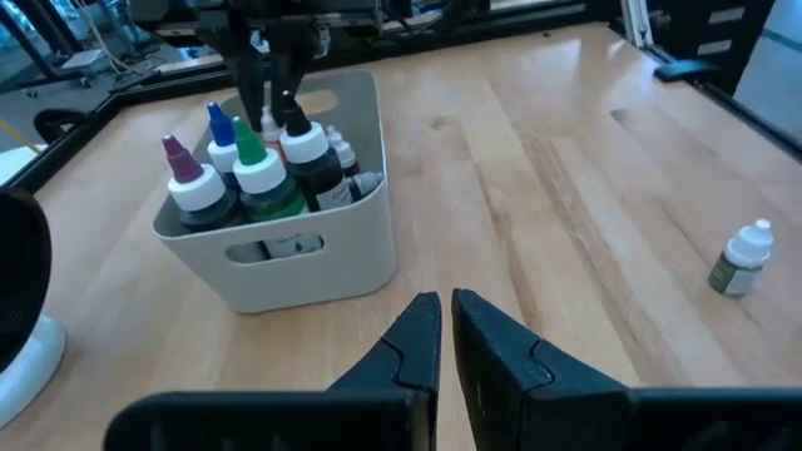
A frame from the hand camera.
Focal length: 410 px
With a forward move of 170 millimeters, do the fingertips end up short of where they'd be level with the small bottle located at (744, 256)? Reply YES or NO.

NO.

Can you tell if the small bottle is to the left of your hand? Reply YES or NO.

NO.

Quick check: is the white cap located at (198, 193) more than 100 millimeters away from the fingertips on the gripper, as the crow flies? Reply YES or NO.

YES.

